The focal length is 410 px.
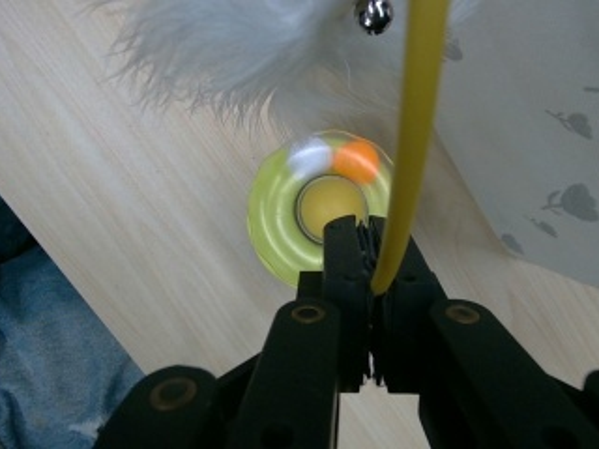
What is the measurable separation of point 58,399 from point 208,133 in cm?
23.3

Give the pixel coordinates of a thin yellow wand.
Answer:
[409,141]

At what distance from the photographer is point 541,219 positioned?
0.214 m

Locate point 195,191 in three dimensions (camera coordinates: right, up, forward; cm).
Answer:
(-7.1, 2.3, 28.7)

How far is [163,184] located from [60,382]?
177 mm

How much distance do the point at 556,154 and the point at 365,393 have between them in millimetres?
219

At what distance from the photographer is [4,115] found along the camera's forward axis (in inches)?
11.03

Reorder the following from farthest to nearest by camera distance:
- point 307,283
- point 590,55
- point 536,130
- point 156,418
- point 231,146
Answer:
point 231,146, point 536,130, point 590,55, point 307,283, point 156,418

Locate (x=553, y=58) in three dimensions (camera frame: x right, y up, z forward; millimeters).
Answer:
(92, 60, 141)

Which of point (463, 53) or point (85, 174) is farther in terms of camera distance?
point (85, 174)

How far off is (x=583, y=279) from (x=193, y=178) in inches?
9.84

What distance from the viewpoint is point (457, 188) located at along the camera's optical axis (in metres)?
0.288

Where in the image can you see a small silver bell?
[375,14]

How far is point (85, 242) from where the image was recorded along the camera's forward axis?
0.290 m

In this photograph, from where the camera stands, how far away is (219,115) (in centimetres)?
28.1

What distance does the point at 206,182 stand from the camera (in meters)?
0.286

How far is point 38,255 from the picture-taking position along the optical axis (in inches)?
15.36

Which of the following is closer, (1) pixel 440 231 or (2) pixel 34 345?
(1) pixel 440 231

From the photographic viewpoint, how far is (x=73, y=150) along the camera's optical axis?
28.3 centimetres
